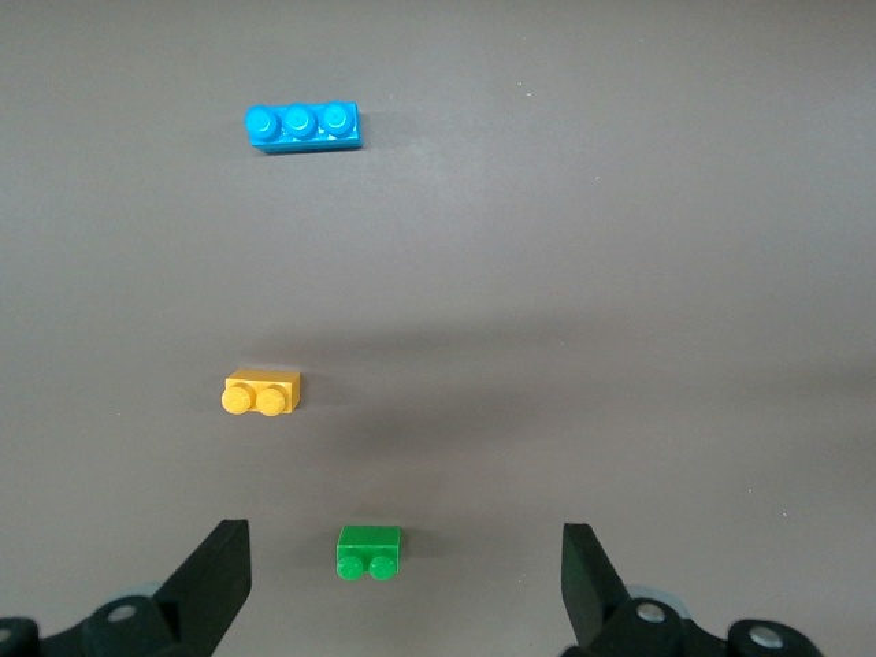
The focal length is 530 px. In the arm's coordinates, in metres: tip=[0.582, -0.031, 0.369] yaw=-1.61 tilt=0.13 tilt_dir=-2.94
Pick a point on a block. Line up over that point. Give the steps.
Block: pixel (281, 129)
Where the gripper would land: (420, 318)
Gap right in the picture ≈ -0.115 m
Gap up in the picture ≈ 0.176 m
Picture right, in the arm's axes = (cos(yaw), sin(yaw)) = (cos(-1.61), sin(-1.61)) = (-0.039, -0.999)
Picture up, in the arm's axes = (-sin(yaw), cos(yaw)) = (0.999, -0.039)
Move = gap right · picture right + gap up · picture up = -0.115 · (-0.039, -0.999) + 0.176 · (0.999, -0.039) = (0.180, 0.108) m
Target = tip + move = (0.582, -0.031) + (0.180, 0.108) = (0.762, 0.077) m
Length of the move = √(0.180² + 0.108²) = 0.210 m
Already lined up (within 0.02 m)? 0.210 ≥ 0.02, so no
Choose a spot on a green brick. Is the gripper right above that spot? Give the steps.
Green brick: pixel (366, 548)
Where the gripper would land: (420, 318)
Gap right in the picture ≈ -0.061 m
Gap up in the picture ≈ -0.228 m
Picture right, in the arm's axes = (cos(yaw), sin(yaw)) = (cos(-1.61), sin(-1.61)) = (-0.039, -0.999)
Picture up, in the arm's axes = (-sin(yaw), cos(yaw)) = (0.999, -0.039)
Move = gap right · picture right + gap up · picture up = -0.061 · (-0.039, -0.999) + (-0.228) · (0.999, -0.039) = (-0.225, 0.070) m
Target = tip + move = (0.582, -0.031) + (-0.225, 0.070) = (0.357, 0.039) m
Length of the move = √((-0.225)² + 0.070²) = 0.236 m
Lined up (within 0.02 m)? 0.236 ≥ 0.02, so no
